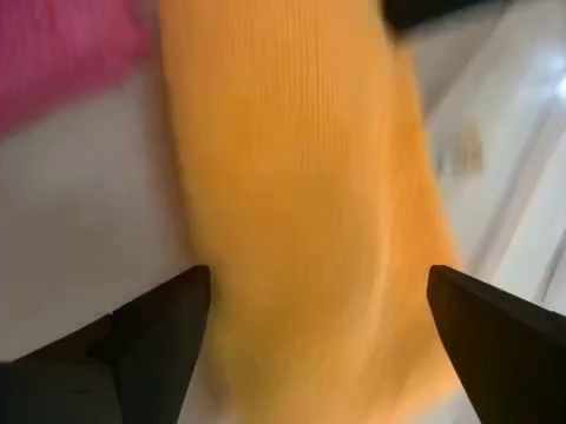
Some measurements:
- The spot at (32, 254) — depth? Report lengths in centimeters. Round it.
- 10 cm
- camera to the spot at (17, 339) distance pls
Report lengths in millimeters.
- 98 mm
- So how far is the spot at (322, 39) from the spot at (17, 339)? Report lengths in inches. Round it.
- 5 in
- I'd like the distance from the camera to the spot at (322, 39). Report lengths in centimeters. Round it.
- 11 cm
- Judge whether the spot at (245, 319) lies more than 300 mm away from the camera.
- Nope
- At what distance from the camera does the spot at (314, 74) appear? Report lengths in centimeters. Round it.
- 11 cm
